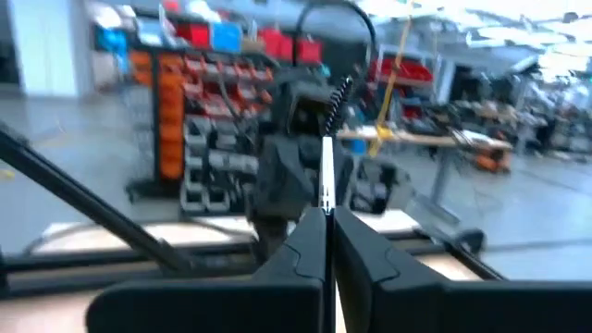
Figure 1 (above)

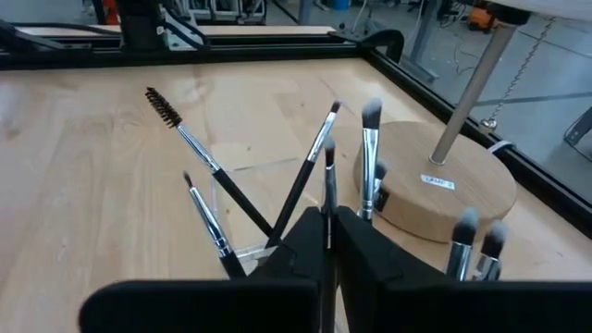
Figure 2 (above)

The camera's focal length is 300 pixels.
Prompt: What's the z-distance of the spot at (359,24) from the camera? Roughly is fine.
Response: 3.1m.

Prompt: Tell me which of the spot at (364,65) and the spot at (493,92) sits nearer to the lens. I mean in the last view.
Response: The spot at (364,65).

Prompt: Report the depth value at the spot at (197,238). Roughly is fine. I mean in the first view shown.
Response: 0.5m.

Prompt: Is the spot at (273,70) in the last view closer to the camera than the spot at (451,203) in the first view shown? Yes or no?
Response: Yes.

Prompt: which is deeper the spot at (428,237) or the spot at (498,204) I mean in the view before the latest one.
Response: The spot at (498,204).

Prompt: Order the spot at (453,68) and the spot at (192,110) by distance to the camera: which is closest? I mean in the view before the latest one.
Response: The spot at (192,110).

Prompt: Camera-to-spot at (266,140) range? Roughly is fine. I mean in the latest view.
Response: 0.3m.

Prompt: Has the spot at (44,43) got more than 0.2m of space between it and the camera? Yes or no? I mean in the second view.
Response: Yes.

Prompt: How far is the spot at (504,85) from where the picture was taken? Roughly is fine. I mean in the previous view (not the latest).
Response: 4.7m.

